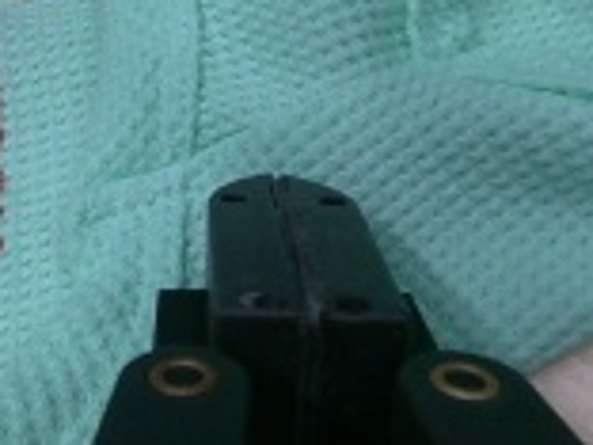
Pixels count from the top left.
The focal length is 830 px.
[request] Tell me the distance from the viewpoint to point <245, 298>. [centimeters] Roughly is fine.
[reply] 7 centimeters.
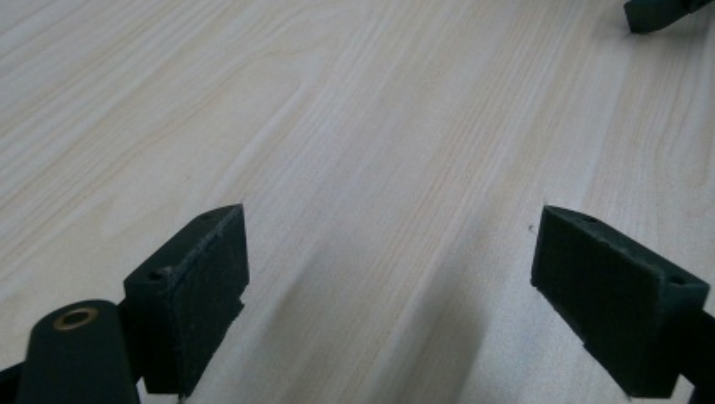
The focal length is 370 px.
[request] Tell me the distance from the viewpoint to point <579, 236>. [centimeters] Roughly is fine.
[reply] 8 centimeters.
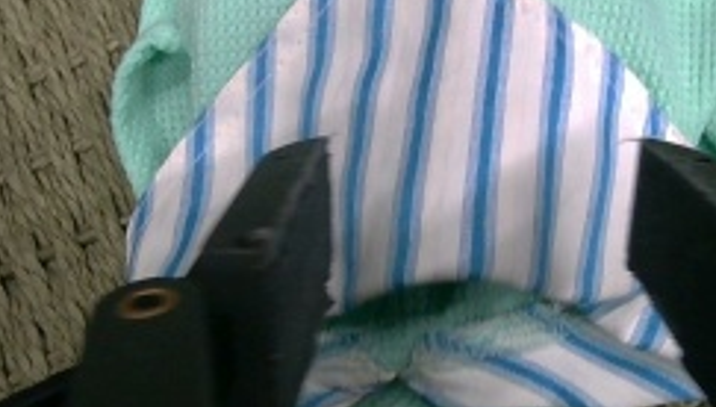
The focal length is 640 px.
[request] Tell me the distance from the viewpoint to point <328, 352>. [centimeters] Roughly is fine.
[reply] 14 centimeters.
